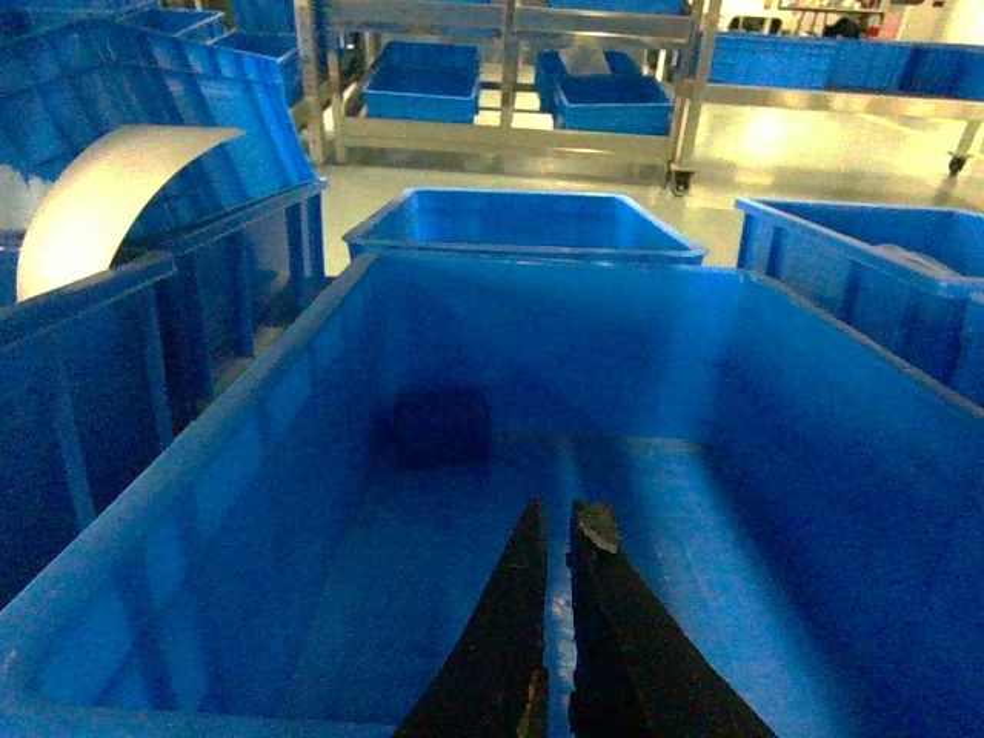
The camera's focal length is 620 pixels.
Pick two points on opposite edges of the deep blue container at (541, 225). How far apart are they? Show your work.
Actual size: about 32.2 cm
Edge pixels: (363, 222), (671, 228)
Apparent size = sqrt((671 - 363)^2 + (228 - 222)^2) = 308 px
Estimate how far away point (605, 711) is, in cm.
7.4
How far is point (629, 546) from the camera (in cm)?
42.7
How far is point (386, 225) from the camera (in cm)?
69.8
